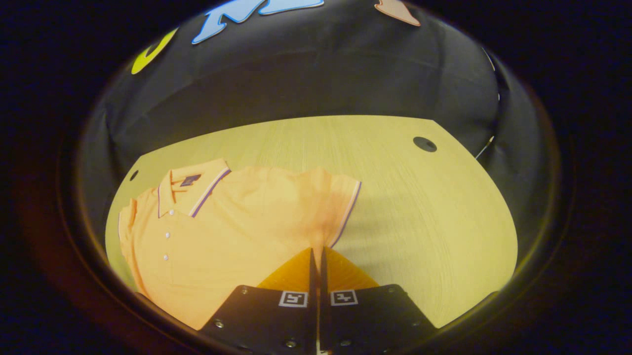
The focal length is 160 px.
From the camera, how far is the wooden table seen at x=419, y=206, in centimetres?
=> I'd estimate 16.7 cm.
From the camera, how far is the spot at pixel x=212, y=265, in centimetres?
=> I'd estimate 12.2 cm.
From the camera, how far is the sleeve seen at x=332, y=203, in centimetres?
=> I'd estimate 18.2 cm.
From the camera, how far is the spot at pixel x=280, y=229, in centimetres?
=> I'd estimate 16.3 cm.
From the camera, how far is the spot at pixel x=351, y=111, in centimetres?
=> I'd estimate 37.2 cm.
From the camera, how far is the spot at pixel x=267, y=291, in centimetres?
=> I'd estimate 6.3 cm.
